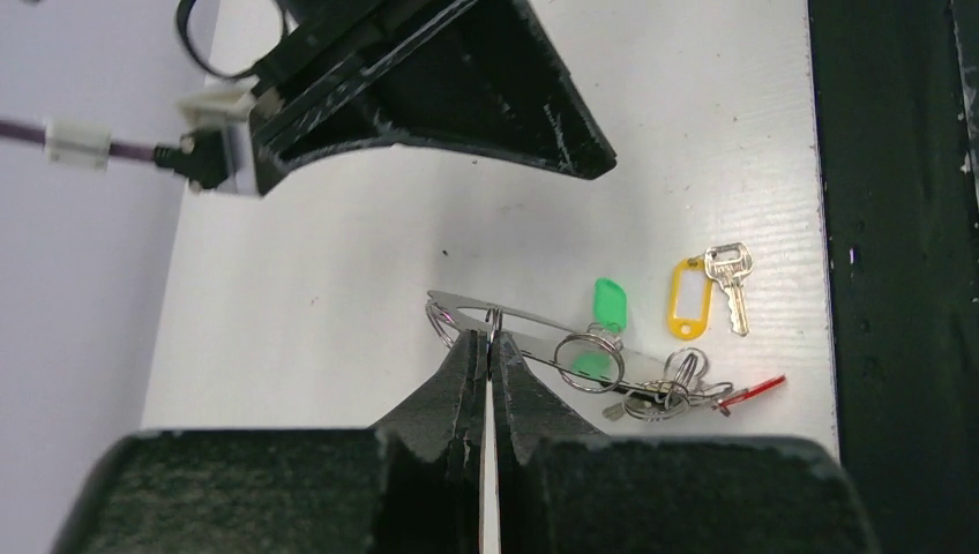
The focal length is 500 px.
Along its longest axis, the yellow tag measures 5.2 centimetres.
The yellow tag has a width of 2.3 centimetres.
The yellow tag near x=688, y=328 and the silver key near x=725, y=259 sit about 4.7 centimetres from each other.
